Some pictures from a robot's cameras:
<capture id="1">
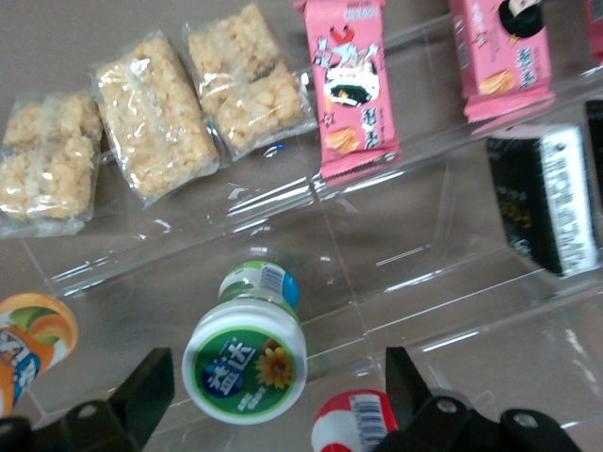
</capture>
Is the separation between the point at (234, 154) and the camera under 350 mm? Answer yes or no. yes
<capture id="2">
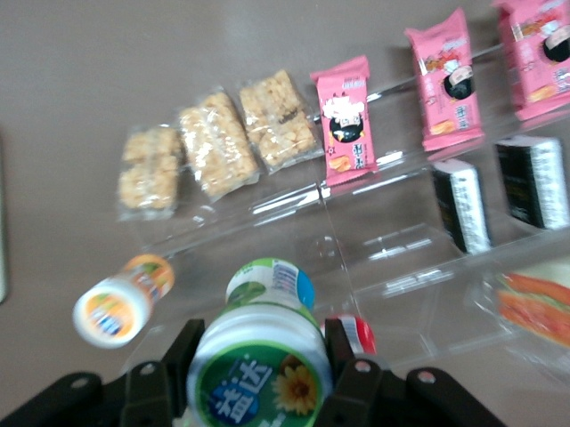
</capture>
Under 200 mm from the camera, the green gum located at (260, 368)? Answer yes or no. yes
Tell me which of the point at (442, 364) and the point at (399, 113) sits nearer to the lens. the point at (399, 113)
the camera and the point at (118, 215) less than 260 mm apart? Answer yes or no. no
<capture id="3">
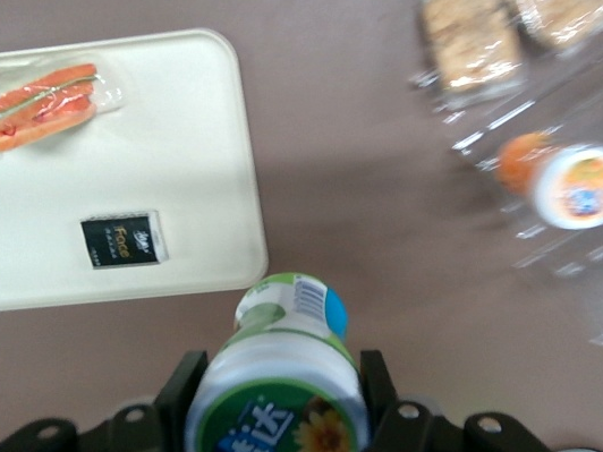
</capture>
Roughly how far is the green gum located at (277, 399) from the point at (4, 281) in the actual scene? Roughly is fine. 509 mm
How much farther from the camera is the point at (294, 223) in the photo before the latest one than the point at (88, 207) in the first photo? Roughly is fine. 172 mm
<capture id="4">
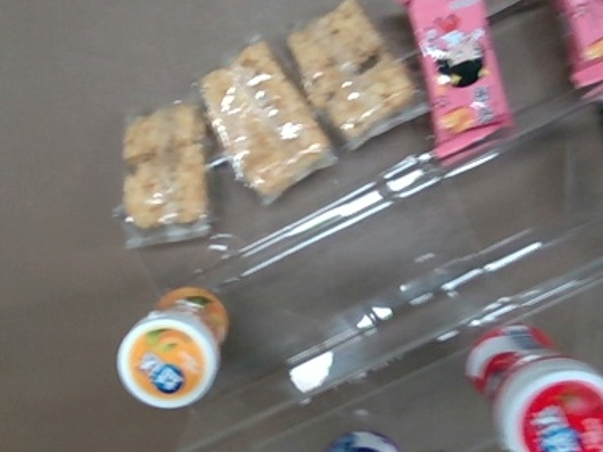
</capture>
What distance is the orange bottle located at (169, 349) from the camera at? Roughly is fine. 345 mm
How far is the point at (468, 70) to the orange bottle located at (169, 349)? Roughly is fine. 273 mm
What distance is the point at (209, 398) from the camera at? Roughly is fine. 527 mm
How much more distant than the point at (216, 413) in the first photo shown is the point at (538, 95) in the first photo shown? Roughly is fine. 85 mm
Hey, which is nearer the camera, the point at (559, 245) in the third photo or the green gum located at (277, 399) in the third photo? the green gum located at (277, 399) in the third photo
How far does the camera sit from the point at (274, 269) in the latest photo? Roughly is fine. 512 mm
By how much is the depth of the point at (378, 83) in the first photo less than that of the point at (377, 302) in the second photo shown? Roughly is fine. 220 mm
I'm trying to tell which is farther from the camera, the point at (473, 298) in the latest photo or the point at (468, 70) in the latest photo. the point at (473, 298) in the latest photo
